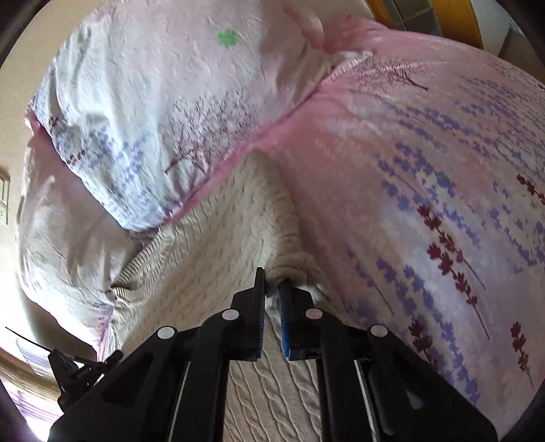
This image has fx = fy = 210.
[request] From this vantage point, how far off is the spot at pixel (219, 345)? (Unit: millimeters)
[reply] 61 mm.
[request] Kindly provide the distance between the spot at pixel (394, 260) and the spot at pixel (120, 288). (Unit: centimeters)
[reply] 44.2 cm.
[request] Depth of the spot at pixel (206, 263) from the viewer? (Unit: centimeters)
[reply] 20.5 cm.
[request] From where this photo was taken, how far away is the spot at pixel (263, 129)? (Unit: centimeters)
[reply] 24.9 cm.
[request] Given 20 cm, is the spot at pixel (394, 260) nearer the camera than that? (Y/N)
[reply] Y.
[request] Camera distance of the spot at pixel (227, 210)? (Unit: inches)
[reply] 8.5 in.
